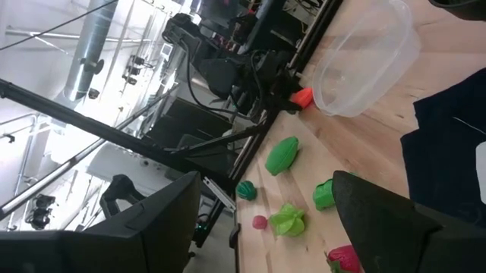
If the robot visits the small pink fruit at x=259, y=219 first and then the strawberry at x=343, y=261, which way does it travel between them, left or right? Answer: right
Would at least one of these be false in the camera view: 'the strawberry at x=343, y=261 is right of the gripper', 'the gripper is left of the strawberry at x=343, y=261'? Answer: no
Pulled directly away from the camera, would the strawberry at x=343, y=261 lead the way ahead of the small pink fruit at x=259, y=219? Answer: no
